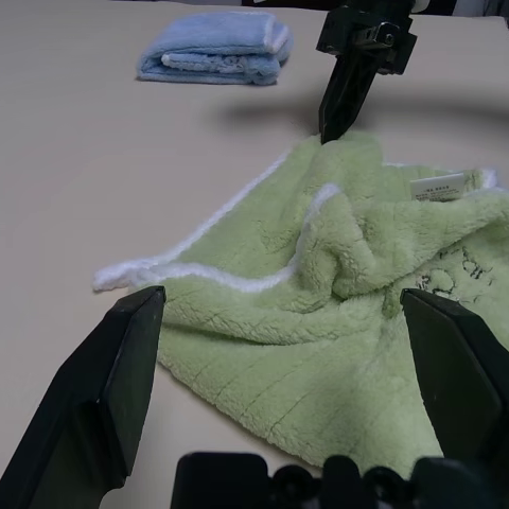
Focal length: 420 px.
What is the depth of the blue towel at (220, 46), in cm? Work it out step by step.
True span: about 17.2 cm
Edge pixels: (151, 45), (290, 48)
Span in the image = sqrt((290 - 151)^2 + (48 - 45)^2) = 139 px
Distance from the camera = focal length * true span / span in the image = 420 * 17.2 / 139 = 52.0 cm
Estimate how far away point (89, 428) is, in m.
0.07
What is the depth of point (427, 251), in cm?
21.8
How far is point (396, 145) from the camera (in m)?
0.38
